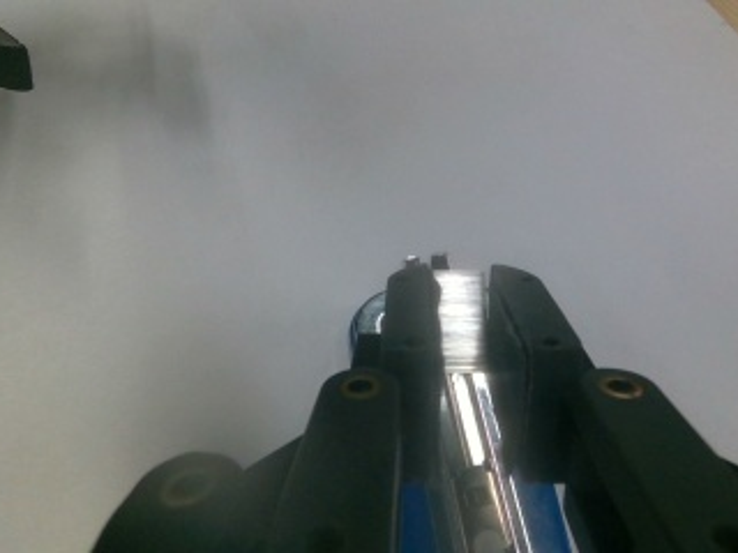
[request] Along the viewing direction, how far away is the point at 635,88?
A. 48.5 cm
B. 25.3 cm
[reply] B
[request] What is the distance between the camera and the point at 70,319?
A. 20.9 cm
B. 32.1 cm
[reply] A
[request] Estimate the distance between the camera and the point at 10,270.
A. 6.7 cm
B. 3.6 cm
C. 12.2 cm
D. 22.4 cm
[reply] D
